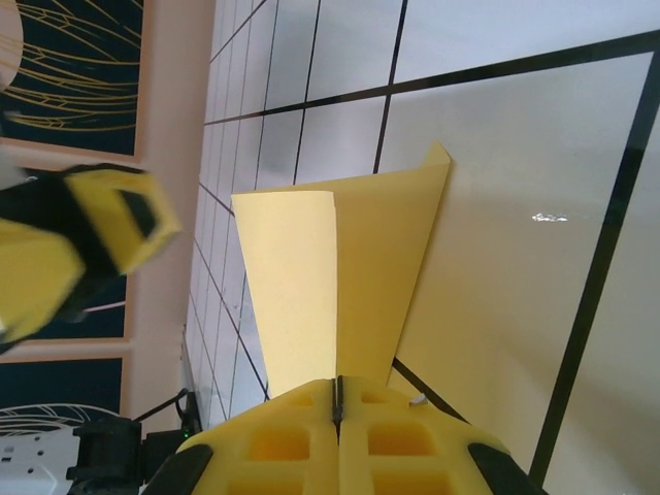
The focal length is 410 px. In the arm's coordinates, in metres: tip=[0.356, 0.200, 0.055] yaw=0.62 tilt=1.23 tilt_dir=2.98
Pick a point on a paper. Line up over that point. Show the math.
Paper: pixel (367, 241)
Where the gripper would land: (483, 391)
Gap right in the picture ≈ -0.009 m
Gap up in the picture ≈ 0.042 m
Picture right, in the arm's axes = (cos(yaw), sin(yaw)) = (cos(0.62), sin(0.62)) = (0.814, 0.581)
Picture up, in the arm's axes = (-sin(yaw), cos(yaw)) = (-0.581, 0.814)
Move = gap right · picture right + gap up · picture up = -0.009 · (0.814, 0.581) + 0.042 · (-0.581, 0.814) = (-0.032, 0.029) m
Target = tip + move = (0.356, 0.200) + (-0.032, 0.029) = (0.324, 0.229) m
Distance to move = √((-0.032)² + 0.029²) = 0.043 m
Lined up before the move (within 0.02 m)? 0.043 ≥ 0.02, so no
